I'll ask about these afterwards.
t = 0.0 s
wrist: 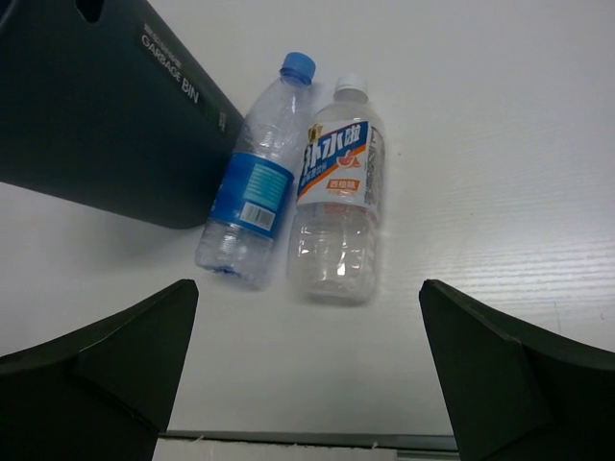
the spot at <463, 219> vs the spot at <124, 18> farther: the spot at <463, 219>
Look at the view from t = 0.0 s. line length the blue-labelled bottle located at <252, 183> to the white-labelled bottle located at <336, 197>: 8.0 centimeters
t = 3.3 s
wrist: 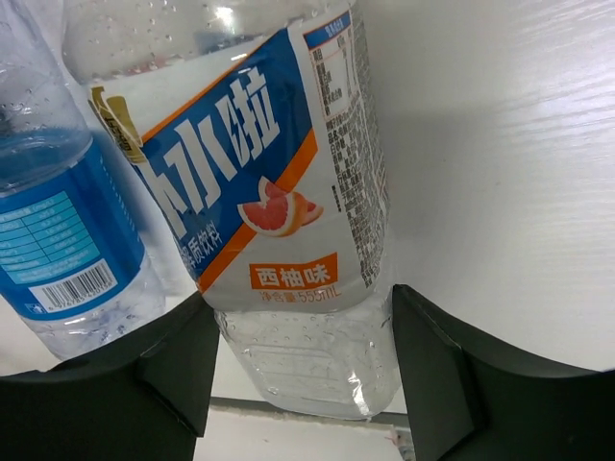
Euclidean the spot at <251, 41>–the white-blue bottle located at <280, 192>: 3.1 centimeters
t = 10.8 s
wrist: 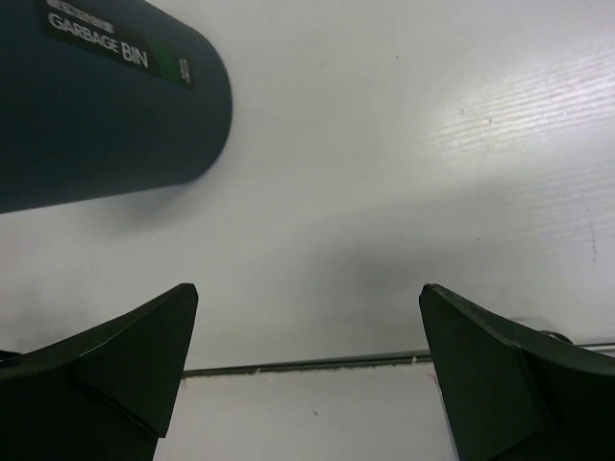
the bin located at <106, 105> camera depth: 22.8 centimeters
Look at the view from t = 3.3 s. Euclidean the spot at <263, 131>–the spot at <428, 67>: 6.7 centimeters
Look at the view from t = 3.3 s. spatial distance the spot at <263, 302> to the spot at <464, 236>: 8.9 centimeters
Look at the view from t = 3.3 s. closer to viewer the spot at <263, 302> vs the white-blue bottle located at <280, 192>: the white-blue bottle located at <280, 192>
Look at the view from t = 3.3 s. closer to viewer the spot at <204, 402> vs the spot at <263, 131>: the spot at <263, 131>
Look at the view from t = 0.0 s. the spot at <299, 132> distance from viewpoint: 35.6 centimeters
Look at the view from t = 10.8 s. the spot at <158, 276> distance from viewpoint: 43.2 centimeters
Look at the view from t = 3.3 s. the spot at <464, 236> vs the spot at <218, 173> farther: the spot at <464, 236>
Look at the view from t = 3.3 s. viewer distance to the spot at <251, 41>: 7.2 centimeters
